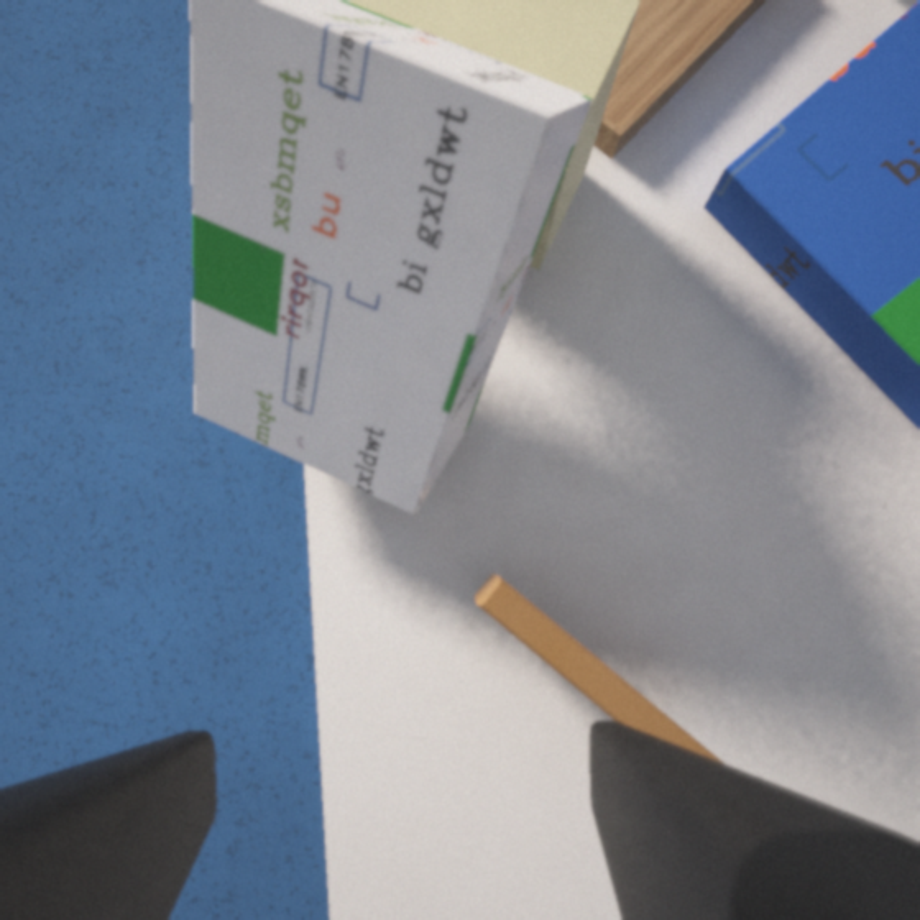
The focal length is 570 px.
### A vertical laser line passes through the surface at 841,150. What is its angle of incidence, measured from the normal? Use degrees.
around 12°

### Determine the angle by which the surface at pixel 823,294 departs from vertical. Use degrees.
around 12°

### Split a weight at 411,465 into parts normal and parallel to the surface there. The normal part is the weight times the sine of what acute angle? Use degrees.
around 43°

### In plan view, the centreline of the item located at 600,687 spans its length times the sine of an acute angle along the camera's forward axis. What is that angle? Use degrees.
around 39°

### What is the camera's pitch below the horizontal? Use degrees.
around 80°

